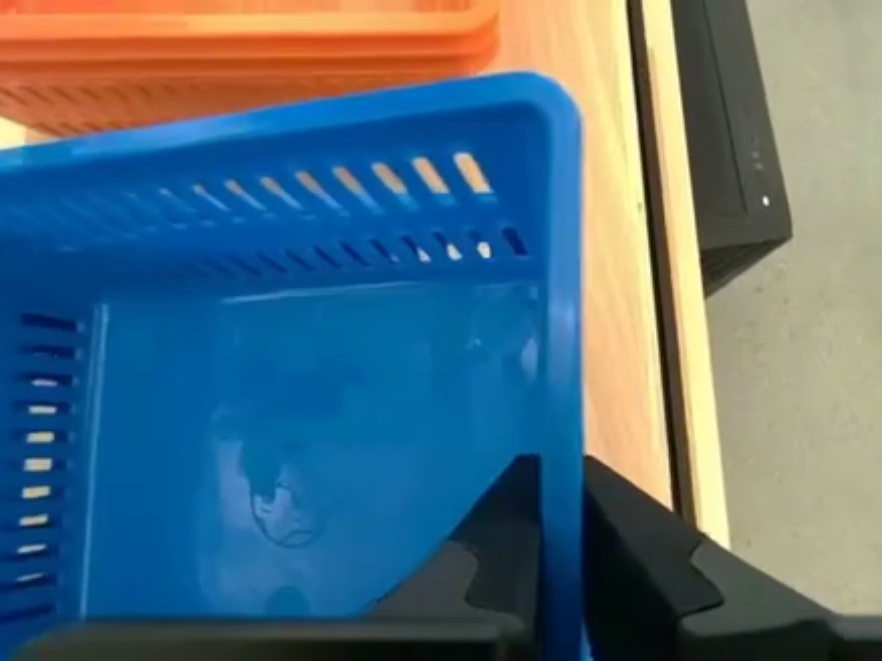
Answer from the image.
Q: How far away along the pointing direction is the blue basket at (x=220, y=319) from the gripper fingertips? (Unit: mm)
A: For the fingertips to be even with the blue basket at (x=220, y=319), the arm must advance 80 mm.
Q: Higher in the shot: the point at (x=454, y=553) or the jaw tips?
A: The jaw tips are higher in the shot.
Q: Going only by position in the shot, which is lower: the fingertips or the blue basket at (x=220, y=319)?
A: In the shot, the fingertips appear lower than the blue basket at (x=220, y=319).
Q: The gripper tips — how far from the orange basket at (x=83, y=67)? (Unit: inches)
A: Measured from the fingertips, the orange basket at (x=83, y=67) is 5.8 in away.
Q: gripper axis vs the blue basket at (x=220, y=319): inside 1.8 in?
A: Nope
